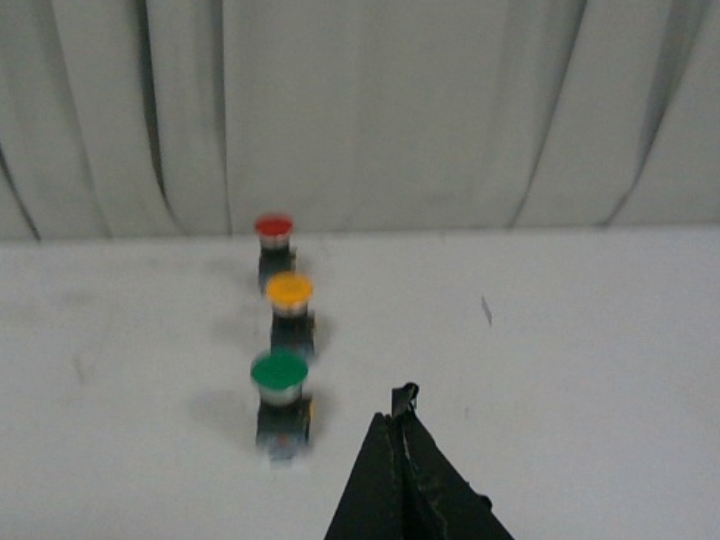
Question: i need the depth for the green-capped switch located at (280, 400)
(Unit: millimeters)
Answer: Estimated at 383 millimeters.

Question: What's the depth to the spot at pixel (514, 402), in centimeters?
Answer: About 47.4 centimeters from the camera.

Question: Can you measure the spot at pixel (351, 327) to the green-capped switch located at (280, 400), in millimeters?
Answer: I'd say 179 millimeters.

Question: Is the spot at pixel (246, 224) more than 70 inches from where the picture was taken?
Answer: no

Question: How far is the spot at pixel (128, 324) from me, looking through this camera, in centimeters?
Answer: Its depth is about 54.9 centimeters.

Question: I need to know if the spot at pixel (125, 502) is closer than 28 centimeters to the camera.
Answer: no

